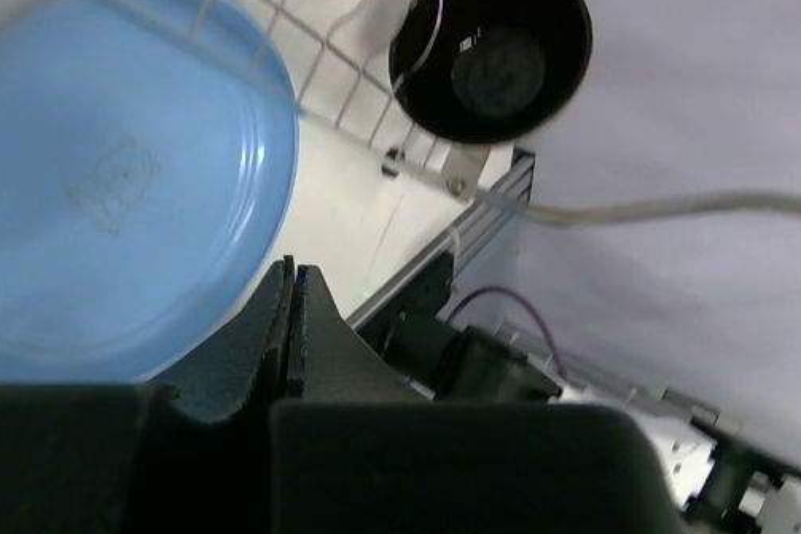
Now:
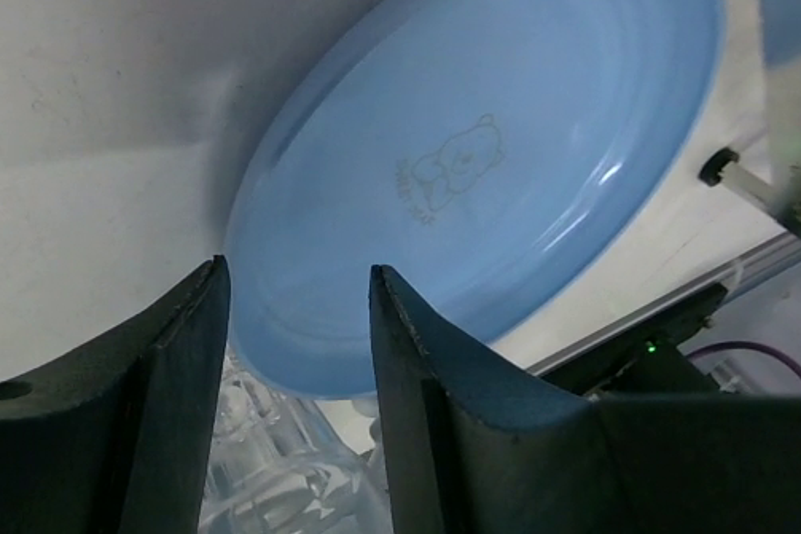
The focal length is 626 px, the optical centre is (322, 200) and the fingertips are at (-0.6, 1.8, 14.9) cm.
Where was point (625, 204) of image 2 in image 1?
[281, 188]
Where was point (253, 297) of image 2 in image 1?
out of view
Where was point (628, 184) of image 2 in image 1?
[277, 170]
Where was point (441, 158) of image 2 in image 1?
[101, 177]
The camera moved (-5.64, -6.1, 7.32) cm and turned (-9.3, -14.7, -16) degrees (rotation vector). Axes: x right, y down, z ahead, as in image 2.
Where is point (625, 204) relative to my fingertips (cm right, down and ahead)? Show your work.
Same point in image 1: (281, 188)
Lens distortion: small
With the camera's turn undone = (281, 188) rotated by (9.3, 14.7, 16) degrees = (462, 96)
Disparity in x = 462 - 625 = -163 px
Pixels from centre = 462 - 322 = 140 px
Depth = (focal length * move right - pixels from centre * move ahead) / disparity = (626 * (-5.64) - 140 * 7.32) / (-163) = (-3530.64 - 1024.8) / (-163) = -4555.44 / (-163) = 27.9 cm
Right of the camera = (x - centre x) * depth / focal length = (625 - 322) * 27.9 / 626 = 13.5 cm
Down from the camera = (y - centre y) * depth / focal length = (204 - 200) * 27.9 / 626 = 0.2 cm
Offset = (right, down, depth) - fingertips = (13.5, 0.2, 27.9) - (-0.6, 1.8, 14.9) = (14.1, -1.6, 13.0) cm
Would closing now pinch that exact spot? no
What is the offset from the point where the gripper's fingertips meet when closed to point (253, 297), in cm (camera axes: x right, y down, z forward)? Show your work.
Same point in image 1: out of view, so can't triangulate
Depth ~ 21.4 cm
Right of the camera = (x - centre x) * depth / focal length = (253 - 322) * 21.4 / 626 = -2.4 cm
Down from the camera = (y - centre y) * depth / focal length = (297 - 200) * 21.4 / 626 = 3.3 cm
Offset = (right, down, depth) - fingertips = (-2.4, 3.3, 21.4) - (-0.6, 1.8, 14.9) = (-1.8, 1.5, 6.5) cm
Would closing now pinch that exact spot? no
